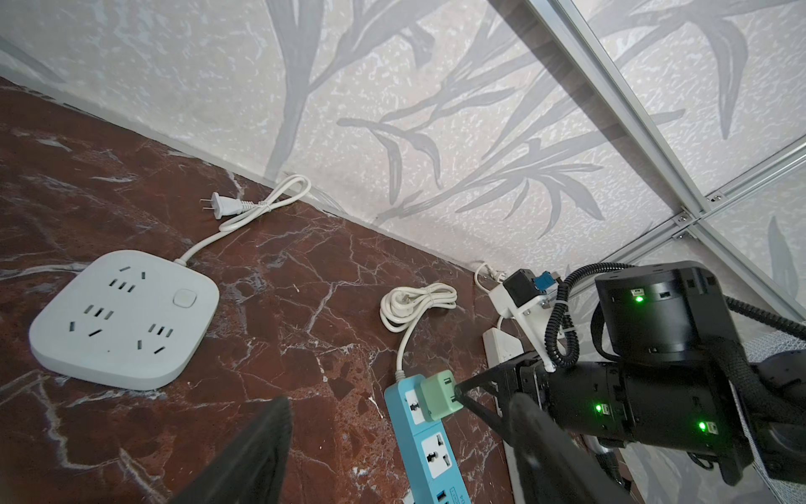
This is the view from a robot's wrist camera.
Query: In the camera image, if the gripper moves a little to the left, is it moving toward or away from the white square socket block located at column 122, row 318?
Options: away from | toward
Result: toward
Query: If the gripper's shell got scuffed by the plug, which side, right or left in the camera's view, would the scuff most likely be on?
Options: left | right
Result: right
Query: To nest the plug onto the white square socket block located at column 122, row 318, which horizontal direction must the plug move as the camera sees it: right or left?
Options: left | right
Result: left
